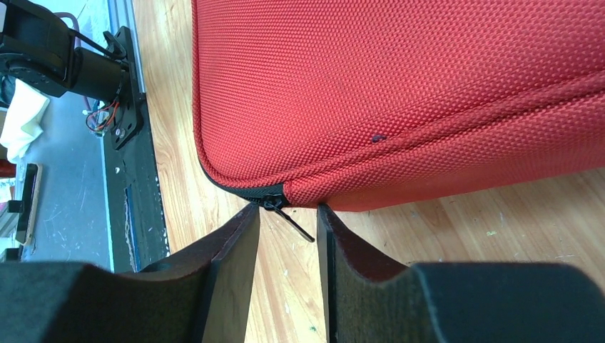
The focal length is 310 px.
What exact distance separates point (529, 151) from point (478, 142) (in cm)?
1.5

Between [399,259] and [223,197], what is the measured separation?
0.173m

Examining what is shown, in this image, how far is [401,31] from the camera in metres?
0.103

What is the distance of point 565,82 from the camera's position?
0.269 ft

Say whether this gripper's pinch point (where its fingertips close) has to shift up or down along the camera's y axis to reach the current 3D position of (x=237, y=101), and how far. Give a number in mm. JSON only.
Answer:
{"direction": "up", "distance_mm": 52}

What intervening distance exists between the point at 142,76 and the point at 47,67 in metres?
0.108

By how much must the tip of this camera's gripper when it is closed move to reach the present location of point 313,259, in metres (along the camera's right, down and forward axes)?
(0.016, 0.046, 0.077)

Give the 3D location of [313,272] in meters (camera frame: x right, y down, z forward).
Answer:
(0.010, 0.075, 0.224)

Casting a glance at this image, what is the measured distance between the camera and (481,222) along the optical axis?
0.167 meters

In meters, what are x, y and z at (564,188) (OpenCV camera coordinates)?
(0.130, 0.009, 0.149)

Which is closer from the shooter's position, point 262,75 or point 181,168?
point 262,75

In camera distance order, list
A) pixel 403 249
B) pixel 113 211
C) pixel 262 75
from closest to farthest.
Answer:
1. pixel 262 75
2. pixel 403 249
3. pixel 113 211

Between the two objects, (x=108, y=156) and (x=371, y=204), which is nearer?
(x=371, y=204)

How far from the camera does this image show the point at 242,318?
0.344 ft

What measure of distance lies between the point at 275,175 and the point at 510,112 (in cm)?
8.7

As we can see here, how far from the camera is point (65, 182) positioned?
54.5 cm

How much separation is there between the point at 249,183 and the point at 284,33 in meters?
0.068

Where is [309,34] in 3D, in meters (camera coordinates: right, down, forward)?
(0.004, -0.055, 0.125)

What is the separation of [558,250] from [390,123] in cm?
11.6

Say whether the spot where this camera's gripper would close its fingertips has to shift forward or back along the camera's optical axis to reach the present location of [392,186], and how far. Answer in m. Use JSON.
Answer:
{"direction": "back", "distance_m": 0.030}

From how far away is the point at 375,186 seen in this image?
0.118 metres

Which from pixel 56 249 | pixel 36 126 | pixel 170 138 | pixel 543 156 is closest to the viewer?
pixel 543 156

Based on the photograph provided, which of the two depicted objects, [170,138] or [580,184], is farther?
[170,138]

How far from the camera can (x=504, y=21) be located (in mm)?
86

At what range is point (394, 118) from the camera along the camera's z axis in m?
0.105

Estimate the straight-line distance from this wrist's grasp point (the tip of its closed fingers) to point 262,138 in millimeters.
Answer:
37

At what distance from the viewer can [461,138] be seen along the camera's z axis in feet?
0.316
